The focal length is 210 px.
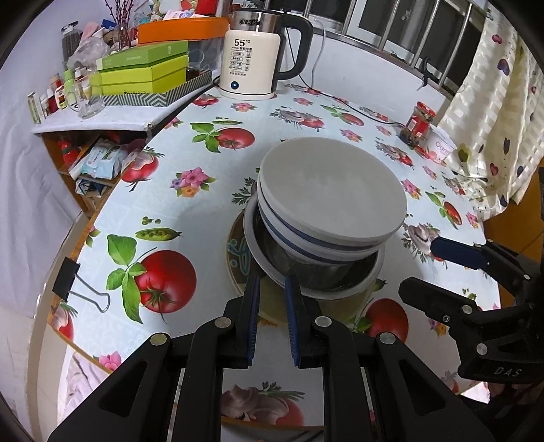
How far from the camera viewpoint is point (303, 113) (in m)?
0.441

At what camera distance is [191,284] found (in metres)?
0.186

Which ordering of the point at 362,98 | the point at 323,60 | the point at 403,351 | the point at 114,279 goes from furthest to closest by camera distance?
the point at 362,98
the point at 323,60
the point at 114,279
the point at 403,351

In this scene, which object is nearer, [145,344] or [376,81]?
[145,344]

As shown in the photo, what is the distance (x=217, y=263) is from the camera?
20.4 cm

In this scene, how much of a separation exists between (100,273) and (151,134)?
34.3cm

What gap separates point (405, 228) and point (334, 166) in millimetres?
214

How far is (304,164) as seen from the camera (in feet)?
0.478

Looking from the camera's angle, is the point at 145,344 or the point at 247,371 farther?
the point at 247,371

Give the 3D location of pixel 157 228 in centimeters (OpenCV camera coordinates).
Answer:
(-12.9, 0.8, 21.3)

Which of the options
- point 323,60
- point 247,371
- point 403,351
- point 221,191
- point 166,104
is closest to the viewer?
point 403,351

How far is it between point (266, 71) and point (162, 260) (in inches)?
17.40

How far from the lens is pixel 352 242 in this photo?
0.109 m

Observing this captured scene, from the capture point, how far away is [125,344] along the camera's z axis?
13.6 cm

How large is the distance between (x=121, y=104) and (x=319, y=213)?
1.922ft

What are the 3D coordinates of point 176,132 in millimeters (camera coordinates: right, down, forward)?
(-167, -159, 321)

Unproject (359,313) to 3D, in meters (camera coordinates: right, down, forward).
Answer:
(0.094, 0.098, 0.195)

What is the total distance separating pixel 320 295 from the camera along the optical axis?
139mm

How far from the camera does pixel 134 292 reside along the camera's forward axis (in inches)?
6.62

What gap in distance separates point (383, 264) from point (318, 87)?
2.279 feet

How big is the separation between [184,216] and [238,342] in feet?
0.620

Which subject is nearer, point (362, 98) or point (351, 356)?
point (351, 356)

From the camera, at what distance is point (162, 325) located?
0.157 metres
